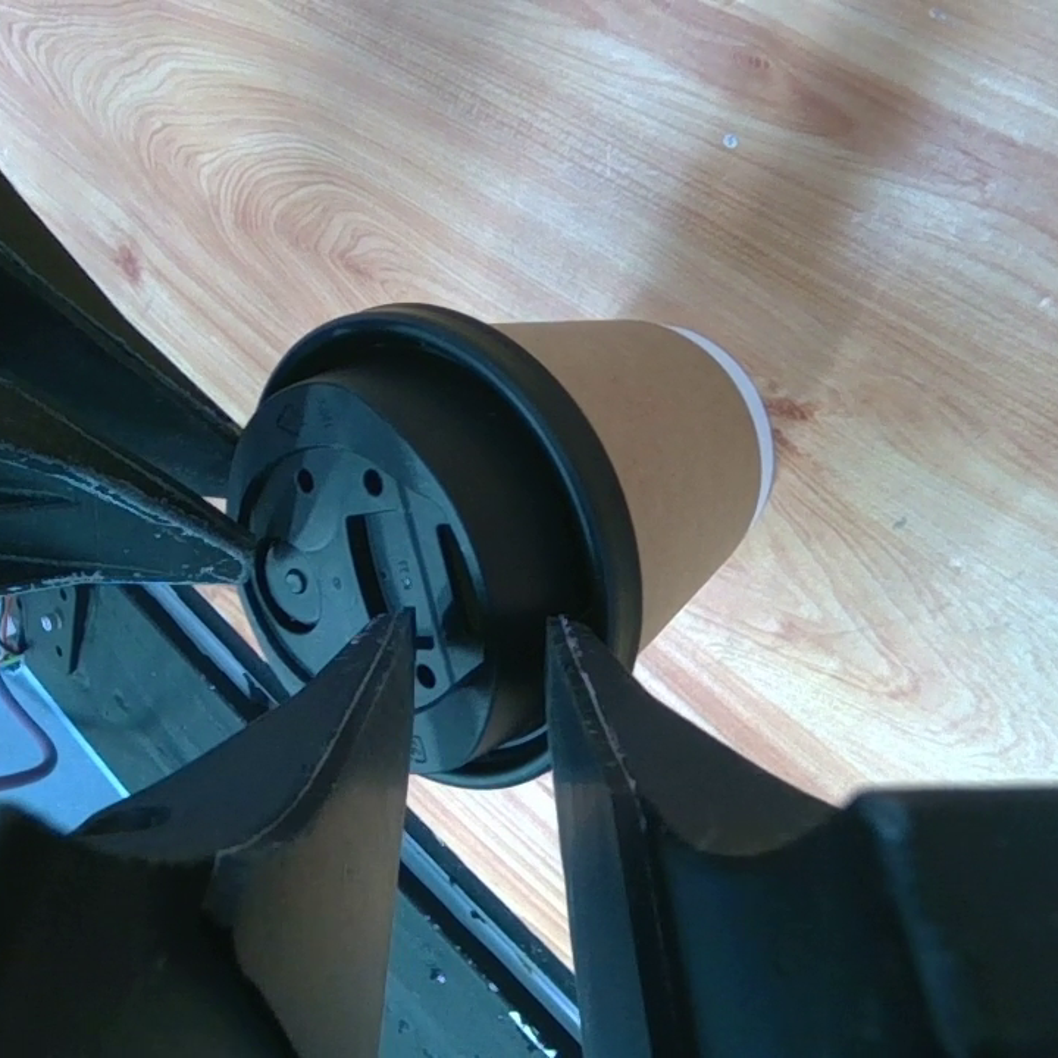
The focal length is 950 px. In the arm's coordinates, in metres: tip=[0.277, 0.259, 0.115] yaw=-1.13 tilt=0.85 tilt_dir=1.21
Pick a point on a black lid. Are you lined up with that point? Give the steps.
Black lid: at (429, 501)
Spot straight below the gripper: (482, 634)
Gap right in the picture ≈ -0.007 m
Gap up in the picture ≈ 0.021 m
Picture right, in the arm's axes = (cos(yaw), sin(yaw)) = (cos(-1.13), sin(-1.13)) = (0.427, -0.904)
Picture up, in the arm's axes = (-sin(yaw), cos(yaw)) = (0.904, 0.427)
Move = gap right × picture right + gap up × picture up = -0.007 × (0.427, -0.904) + 0.021 × (0.904, 0.427) = (0.016, 0.015) m
Target = tip + move = (0.277, 0.259) + (0.016, 0.015) = (0.293, 0.274) m
Length of the move = √(0.016² + 0.015²) = 0.022 m
Lined up (within 0.02 m)? 0.022 ≥ 0.02, so no
